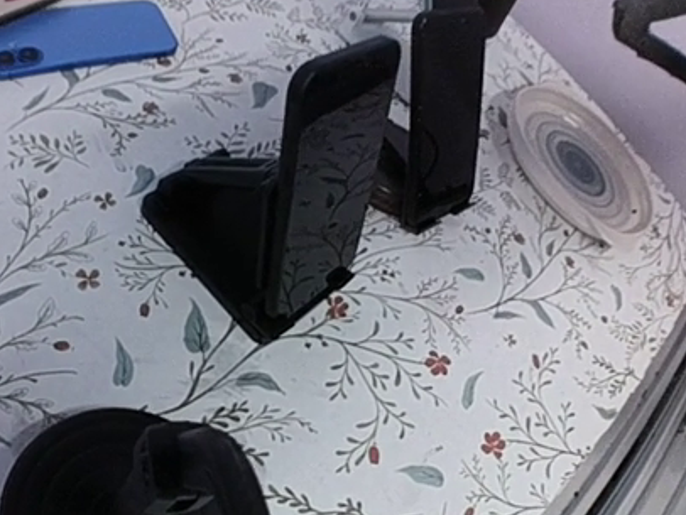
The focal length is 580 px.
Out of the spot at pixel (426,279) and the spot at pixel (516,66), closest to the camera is the spot at pixel (426,279).
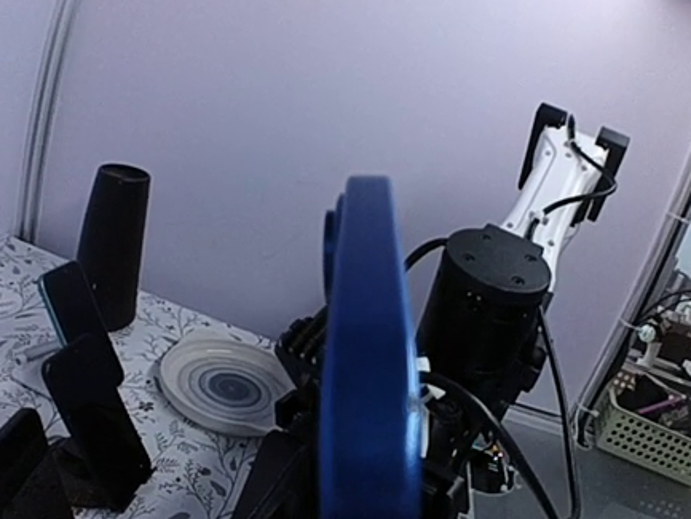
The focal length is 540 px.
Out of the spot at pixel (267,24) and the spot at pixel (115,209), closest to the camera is the spot at pixel (115,209).
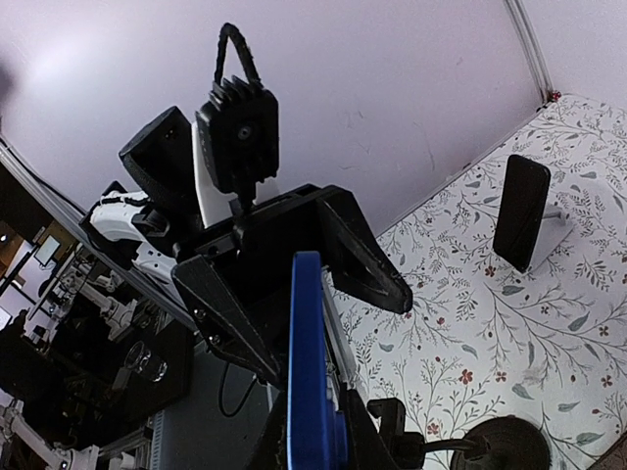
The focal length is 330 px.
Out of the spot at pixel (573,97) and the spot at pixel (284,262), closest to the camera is the spot at pixel (284,262).
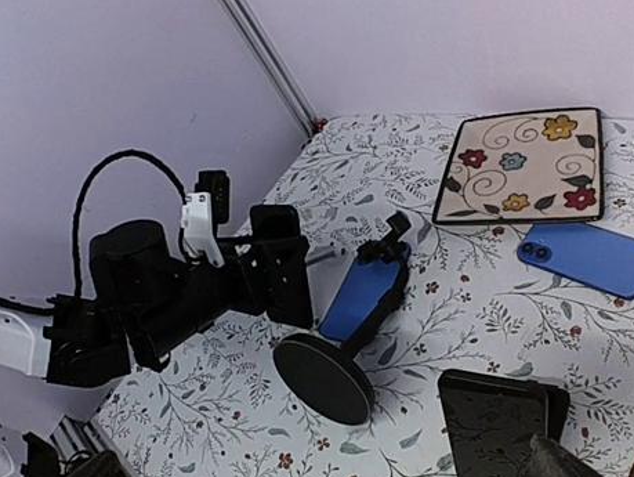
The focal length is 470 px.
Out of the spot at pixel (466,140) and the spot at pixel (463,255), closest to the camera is the spot at pixel (463,255).
